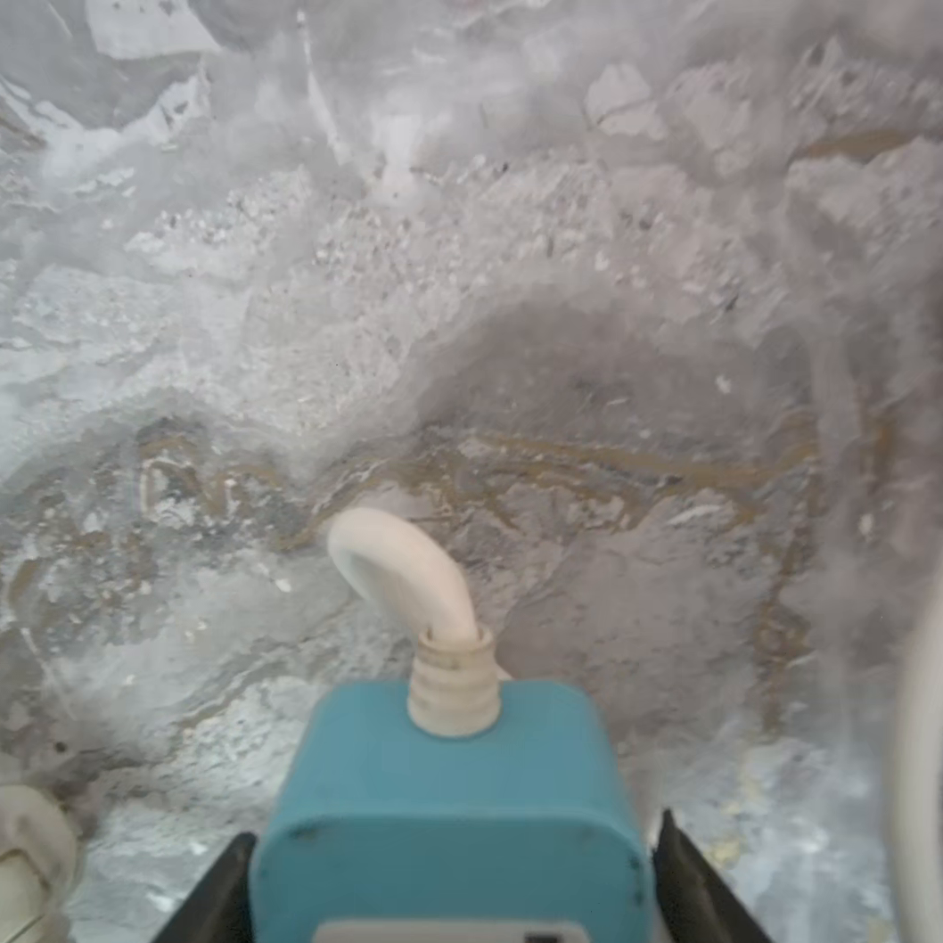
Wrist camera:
Aligning the claw with the strip at pixel (446, 814) in the gripper frame takes 0.2 cm to the left and 3.0 cm up.
From where the picture was taken, the strip at pixel (446, 814) is about 6.8 cm away.
